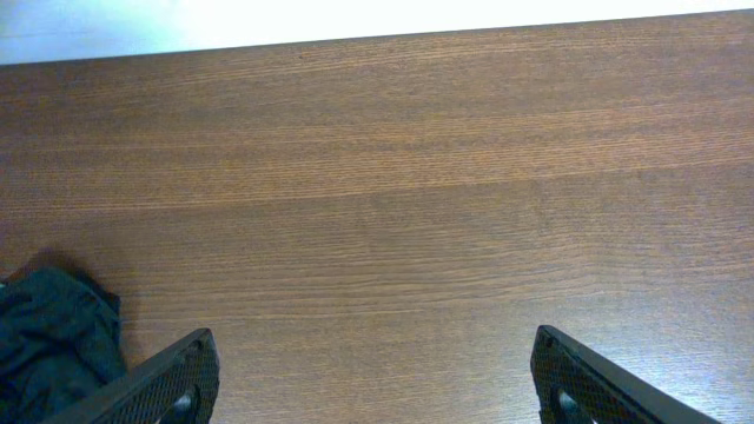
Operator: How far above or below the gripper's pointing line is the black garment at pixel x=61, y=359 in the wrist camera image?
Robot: 163 mm down
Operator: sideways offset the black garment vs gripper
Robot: 248 mm to the left
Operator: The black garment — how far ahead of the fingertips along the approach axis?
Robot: 145 mm
